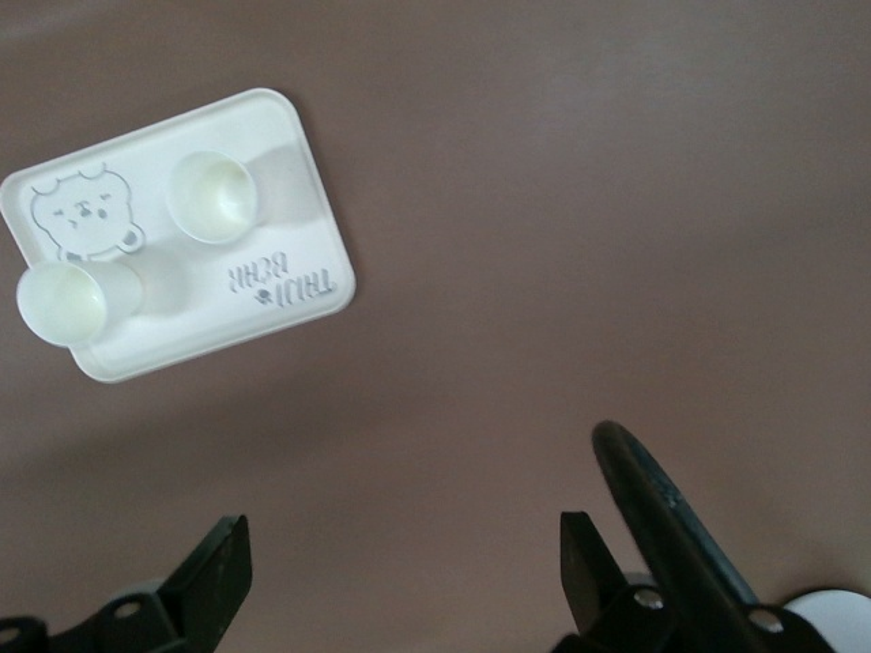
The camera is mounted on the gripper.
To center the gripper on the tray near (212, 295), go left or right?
left
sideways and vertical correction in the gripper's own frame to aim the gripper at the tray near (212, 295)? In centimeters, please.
21.7 to the left, 5.0 up
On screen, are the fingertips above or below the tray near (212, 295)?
below
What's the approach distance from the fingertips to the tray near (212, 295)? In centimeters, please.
38.4
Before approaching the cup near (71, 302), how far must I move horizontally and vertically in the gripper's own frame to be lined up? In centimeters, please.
31.5 to the left, 4.7 up
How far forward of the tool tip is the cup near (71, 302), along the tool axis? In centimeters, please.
31.3
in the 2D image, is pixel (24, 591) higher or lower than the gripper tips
lower
